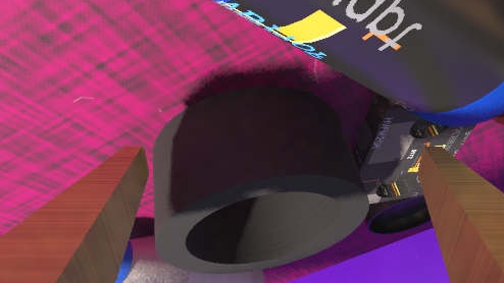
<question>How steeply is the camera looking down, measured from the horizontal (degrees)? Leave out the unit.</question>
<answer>35</answer>
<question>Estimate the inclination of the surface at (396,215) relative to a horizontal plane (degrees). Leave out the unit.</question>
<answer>2</answer>
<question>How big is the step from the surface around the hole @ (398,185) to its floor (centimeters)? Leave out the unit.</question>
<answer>1.0</answer>
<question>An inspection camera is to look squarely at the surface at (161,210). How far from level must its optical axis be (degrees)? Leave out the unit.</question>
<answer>0</answer>
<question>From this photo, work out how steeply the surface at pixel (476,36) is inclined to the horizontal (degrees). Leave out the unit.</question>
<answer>20</answer>
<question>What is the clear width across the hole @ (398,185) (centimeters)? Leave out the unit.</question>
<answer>3.0</answer>
